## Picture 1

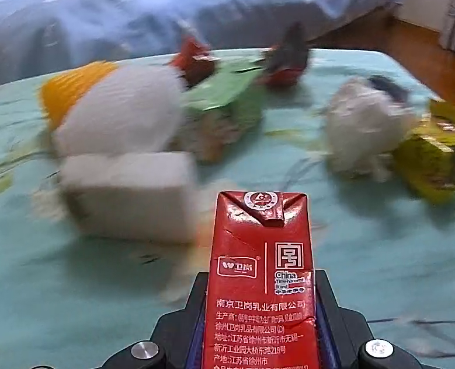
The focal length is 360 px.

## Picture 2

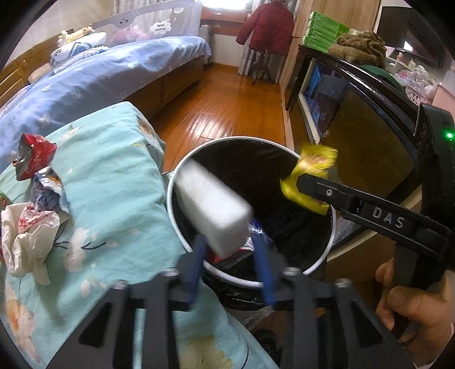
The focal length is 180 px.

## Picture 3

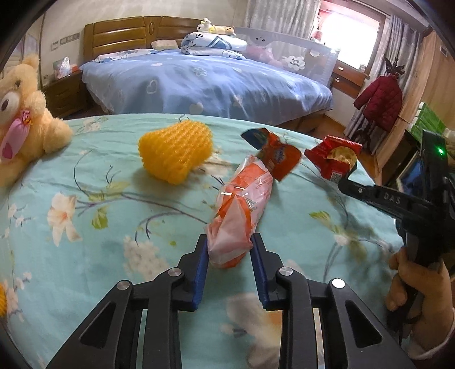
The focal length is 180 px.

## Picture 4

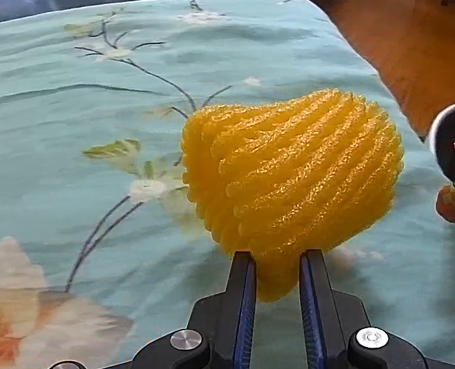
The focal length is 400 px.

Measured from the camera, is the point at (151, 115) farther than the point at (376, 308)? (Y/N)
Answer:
Y
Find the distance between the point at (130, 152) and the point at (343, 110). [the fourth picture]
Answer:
Straight line: 13.7 centimeters.
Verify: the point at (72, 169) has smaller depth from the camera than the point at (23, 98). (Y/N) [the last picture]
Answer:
Y
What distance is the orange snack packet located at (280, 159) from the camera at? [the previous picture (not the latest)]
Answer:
The camera is 19.6 centimeters from the orange snack packet located at (280, 159).
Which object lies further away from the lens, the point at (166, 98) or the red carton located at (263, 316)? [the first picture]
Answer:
The point at (166, 98), by depth.
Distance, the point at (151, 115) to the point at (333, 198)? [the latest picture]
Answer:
It comes to 16.3 centimeters.
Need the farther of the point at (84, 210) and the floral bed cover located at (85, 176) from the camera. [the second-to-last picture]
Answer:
I'd go with the floral bed cover located at (85, 176).
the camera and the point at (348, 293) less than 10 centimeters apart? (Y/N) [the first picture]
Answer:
N
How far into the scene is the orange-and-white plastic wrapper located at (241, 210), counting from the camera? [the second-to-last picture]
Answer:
Maybe 11.1 centimeters.
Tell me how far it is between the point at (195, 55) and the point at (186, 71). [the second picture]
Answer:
Just about 16.6 centimeters.
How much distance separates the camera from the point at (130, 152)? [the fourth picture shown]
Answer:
Roughly 23.9 centimeters from the viewpoint.
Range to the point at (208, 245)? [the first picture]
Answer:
It's roughly 24.6 centimeters from the lens.
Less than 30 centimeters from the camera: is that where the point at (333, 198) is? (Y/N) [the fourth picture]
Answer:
Y
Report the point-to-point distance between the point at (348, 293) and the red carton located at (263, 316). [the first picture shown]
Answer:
Just about 13.7 centimeters.
